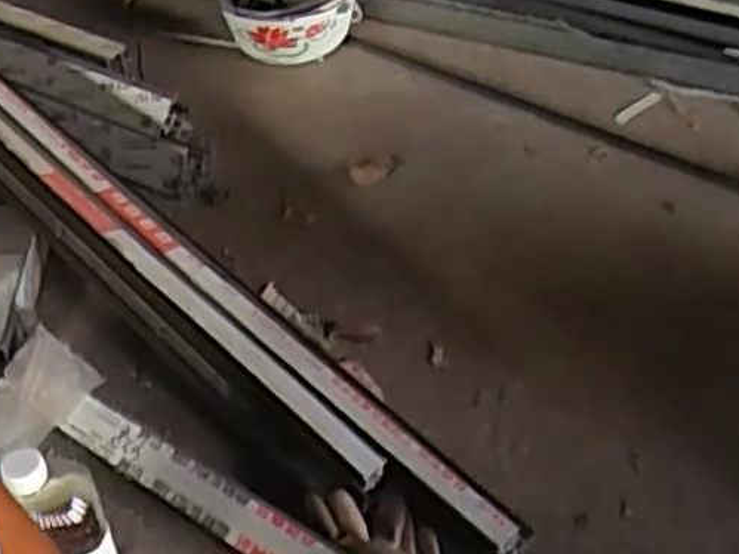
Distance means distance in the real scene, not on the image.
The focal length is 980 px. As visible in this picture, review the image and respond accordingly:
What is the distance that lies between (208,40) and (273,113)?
17.7cm

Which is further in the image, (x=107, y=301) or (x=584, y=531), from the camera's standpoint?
(x=107, y=301)

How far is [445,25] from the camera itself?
4.874 ft

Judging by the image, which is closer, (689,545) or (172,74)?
(689,545)

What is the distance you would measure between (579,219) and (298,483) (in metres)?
0.488

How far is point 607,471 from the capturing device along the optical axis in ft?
3.048

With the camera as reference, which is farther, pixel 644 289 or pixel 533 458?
pixel 644 289

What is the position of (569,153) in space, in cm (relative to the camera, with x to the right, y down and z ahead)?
(25.6, -16.0, 128.2)

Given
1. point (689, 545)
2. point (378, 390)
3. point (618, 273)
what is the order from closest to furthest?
point (689, 545)
point (378, 390)
point (618, 273)

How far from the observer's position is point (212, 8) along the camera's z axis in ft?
4.815

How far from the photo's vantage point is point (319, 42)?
4.518 ft

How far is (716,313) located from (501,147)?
14.15 inches

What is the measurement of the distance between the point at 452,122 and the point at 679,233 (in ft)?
1.101

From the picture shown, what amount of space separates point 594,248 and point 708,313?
143 mm

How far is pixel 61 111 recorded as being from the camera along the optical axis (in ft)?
4.143

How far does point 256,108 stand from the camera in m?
1.405

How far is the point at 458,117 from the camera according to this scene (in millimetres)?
1325

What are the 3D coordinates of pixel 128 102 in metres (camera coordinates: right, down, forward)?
(-0.316, -0.228, 1.249)

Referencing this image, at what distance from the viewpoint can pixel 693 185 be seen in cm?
122.7

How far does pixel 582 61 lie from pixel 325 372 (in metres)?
0.737

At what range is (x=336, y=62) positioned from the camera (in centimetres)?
142.0

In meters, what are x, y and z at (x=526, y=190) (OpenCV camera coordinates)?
(0.192, -0.107, 1.219)

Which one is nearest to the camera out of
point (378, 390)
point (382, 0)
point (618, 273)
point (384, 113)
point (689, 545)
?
point (689, 545)
